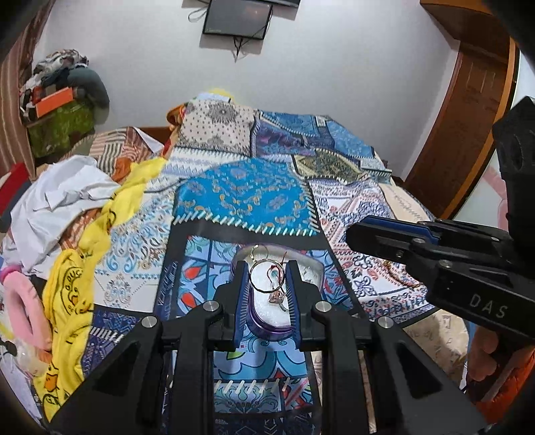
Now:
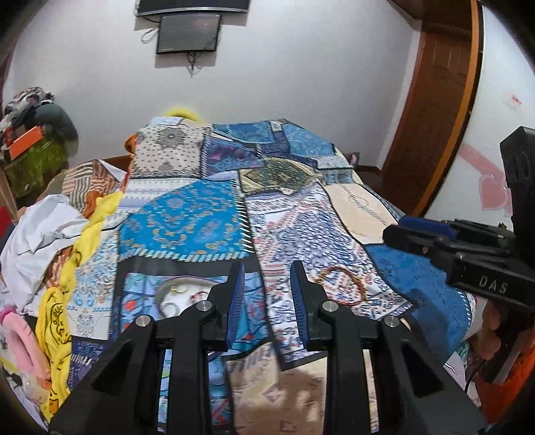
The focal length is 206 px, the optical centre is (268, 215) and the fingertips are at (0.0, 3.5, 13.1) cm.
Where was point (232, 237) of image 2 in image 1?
[300, 214]
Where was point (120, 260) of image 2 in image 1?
[176, 222]
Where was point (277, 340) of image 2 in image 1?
[364, 311]
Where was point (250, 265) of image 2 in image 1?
[319, 244]
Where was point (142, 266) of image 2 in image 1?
[207, 230]
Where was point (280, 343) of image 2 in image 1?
[367, 314]
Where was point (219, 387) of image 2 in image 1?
[299, 365]
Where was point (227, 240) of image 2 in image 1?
[296, 216]
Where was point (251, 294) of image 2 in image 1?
[325, 270]
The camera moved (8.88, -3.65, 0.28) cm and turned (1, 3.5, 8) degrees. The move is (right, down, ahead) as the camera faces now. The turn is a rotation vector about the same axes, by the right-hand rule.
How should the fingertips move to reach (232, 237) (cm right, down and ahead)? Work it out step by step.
In image 1: (300, 214)
Lens distortion: small
With the camera's turn undone = (300, 214) rotated by (-1, -3.5, -8) degrees = (287, 214)
Shift in x = 287 - 232 = 55 px
Pixels from centre = 287 - 268 = 19 px
Depth = (focal length × move right - pixels from centre × move ahead) / shift = (206 × 8.88 - 19 × 0.28) / 55 = (1829.28 - 5.32) / 55 = 1823.96 / 55 = 33.2 cm
Right of the camera = (x - centre x) × depth / focal length = (232 - 268) × 33.2 / 206 = -5.8 cm
Down from the camera = (y - centre y) × depth / focal length = (237 - 215) × 33.2 / 206 = 3.5 cm
Offset = (right, down, depth) - fingertips = (-5.8, 3.5, 33.2) - (0.0, 3.5, 13.1) = (-5.8, 0.0, 20.1) cm
If I closed now, would that point be between the fingertips? no
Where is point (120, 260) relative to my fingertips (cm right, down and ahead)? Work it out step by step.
In image 1: (176, 222)
Lens distortion: too large to triangulate
Depth ≈ 25.2 cm
Right of the camera ≈ -22.8 cm
Down from the camera ≈ 6.9 cm
Offset = (right, down, depth) - fingertips = (-22.8, 6.9, 25.2) - (0.0, 3.5, 13.1) = (-22.8, 3.4, 12.1) cm
If I closed now, would that point be between the fingertips? no
